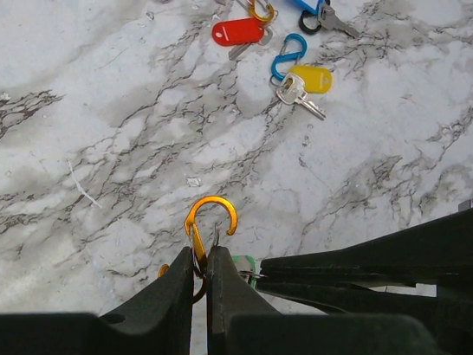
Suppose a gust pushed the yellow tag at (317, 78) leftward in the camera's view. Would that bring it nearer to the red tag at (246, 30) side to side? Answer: yes
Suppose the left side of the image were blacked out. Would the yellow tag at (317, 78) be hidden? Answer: no
